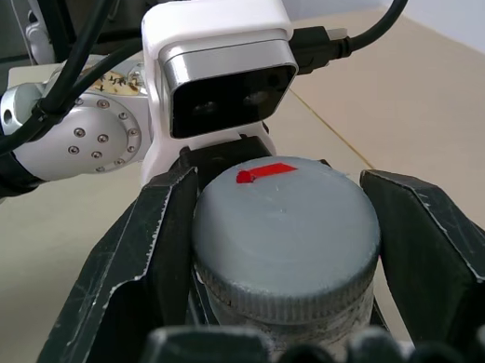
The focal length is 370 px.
Would you mind estimating how wide the lid is in centimeters? Just the number. -> 4.4
How far back from the lens is the lid in centimeters? Just the number. -> 8.9
